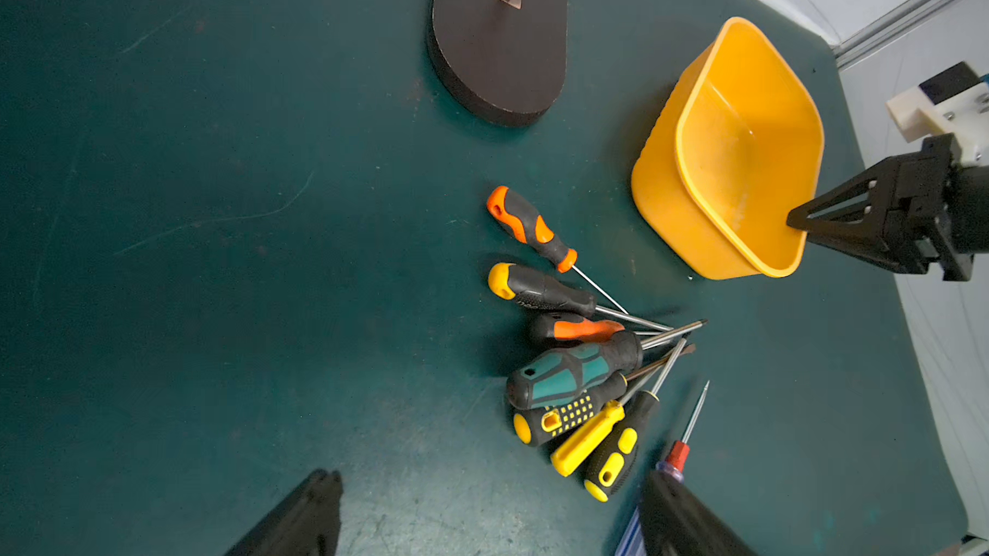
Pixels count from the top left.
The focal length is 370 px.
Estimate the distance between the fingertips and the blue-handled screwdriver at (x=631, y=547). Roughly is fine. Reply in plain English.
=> It's 0.23 m.
